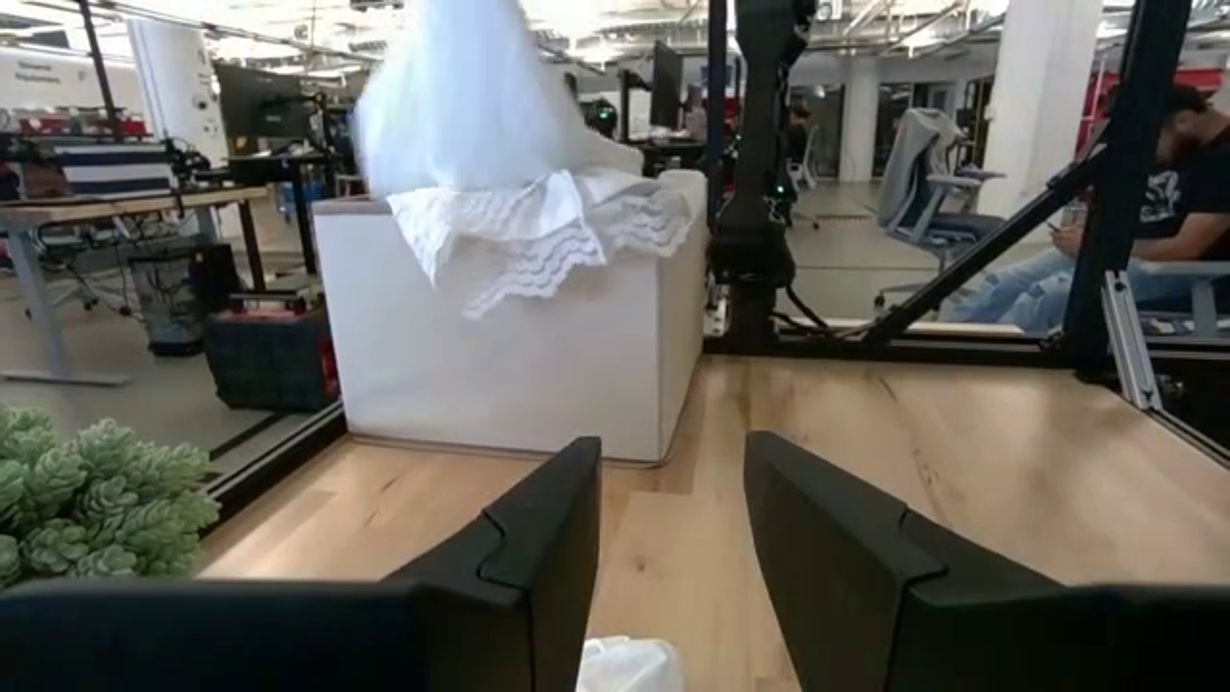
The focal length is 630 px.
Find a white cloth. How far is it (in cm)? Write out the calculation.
Position in the image: (523, 200)
Endpoints: (390, 52), (588, 264)
Size in pixels = √((588 − 390)² + (264 − 52)²) = 290 px
Actual size ≈ 22.3 cm
Distance = focal length × actual size ÷ size in pixels = 630 × 22.3 ÷ 290 = 48.4 cm
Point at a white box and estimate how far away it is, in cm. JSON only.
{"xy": [565, 368], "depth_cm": 49.5}
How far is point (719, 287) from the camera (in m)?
0.81
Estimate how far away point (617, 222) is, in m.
0.45
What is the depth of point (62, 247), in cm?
350.9
